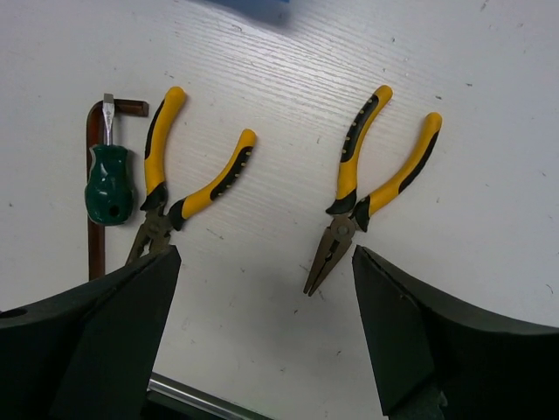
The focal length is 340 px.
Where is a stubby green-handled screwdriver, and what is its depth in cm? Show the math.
Pixel: (109, 194)
Edge pixels: (109, 94), (109, 225)
Apparent size = 225 - 94 = 131 px
Actual size ≈ 9.7 cm
Distance from the camera = focal length * actual size / apparent size = 340 * 9.7 / 131 = 25.2 cm
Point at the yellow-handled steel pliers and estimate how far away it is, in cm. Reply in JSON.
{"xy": [352, 216], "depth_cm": 25.2}
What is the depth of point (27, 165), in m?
0.279
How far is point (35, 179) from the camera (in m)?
0.281
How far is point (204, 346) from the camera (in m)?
0.296
